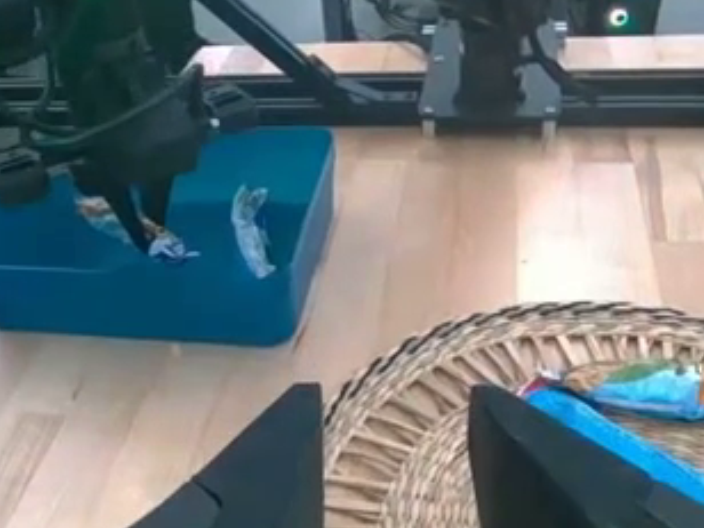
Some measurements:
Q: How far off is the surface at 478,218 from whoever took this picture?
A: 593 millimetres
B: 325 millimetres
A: A
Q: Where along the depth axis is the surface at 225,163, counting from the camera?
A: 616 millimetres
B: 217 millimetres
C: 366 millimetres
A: A
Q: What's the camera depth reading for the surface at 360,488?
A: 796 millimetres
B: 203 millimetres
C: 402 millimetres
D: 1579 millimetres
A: C
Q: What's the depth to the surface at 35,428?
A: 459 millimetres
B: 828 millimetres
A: A
